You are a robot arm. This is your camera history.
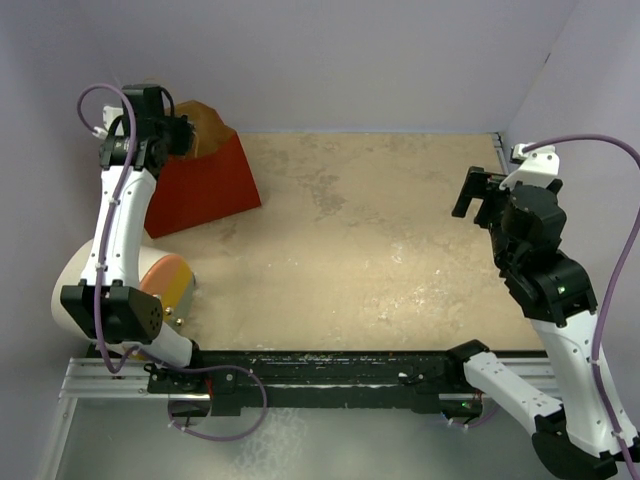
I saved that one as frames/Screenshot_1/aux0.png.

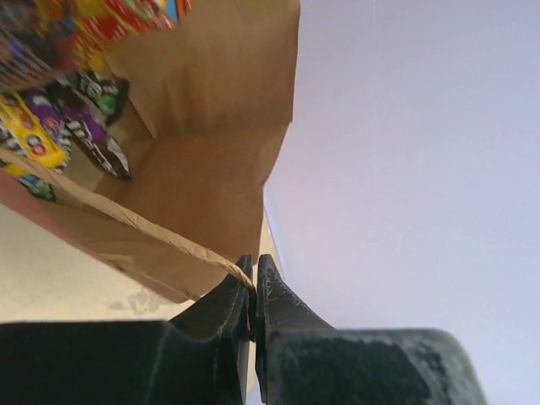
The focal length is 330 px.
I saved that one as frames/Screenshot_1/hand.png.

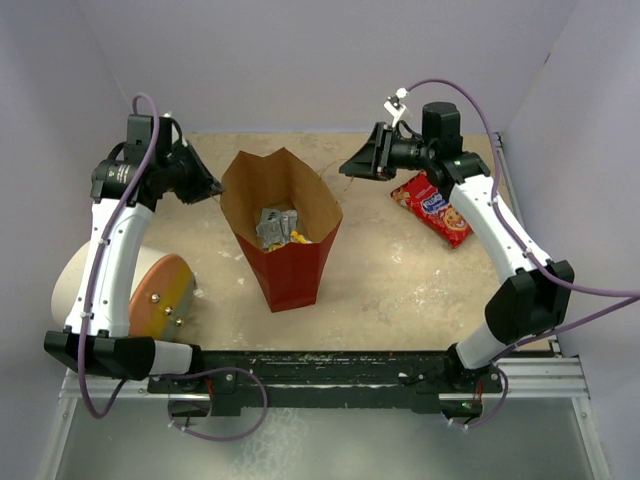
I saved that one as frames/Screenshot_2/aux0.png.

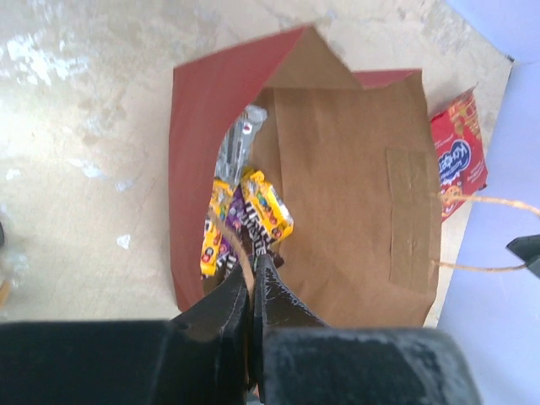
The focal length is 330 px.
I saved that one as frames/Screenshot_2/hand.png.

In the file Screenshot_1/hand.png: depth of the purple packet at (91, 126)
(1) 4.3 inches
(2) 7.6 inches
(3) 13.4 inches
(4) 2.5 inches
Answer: (3) 13.4 inches
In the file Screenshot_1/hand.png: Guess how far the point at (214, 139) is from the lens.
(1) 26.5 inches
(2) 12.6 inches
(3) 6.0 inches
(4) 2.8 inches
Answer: (2) 12.6 inches
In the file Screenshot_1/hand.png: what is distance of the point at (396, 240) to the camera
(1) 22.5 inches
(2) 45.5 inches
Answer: (1) 22.5 inches
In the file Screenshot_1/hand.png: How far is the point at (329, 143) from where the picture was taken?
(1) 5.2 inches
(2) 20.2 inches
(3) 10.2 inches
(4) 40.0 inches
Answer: (2) 20.2 inches
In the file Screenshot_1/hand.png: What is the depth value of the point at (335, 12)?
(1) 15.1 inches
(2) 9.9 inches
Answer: (1) 15.1 inches
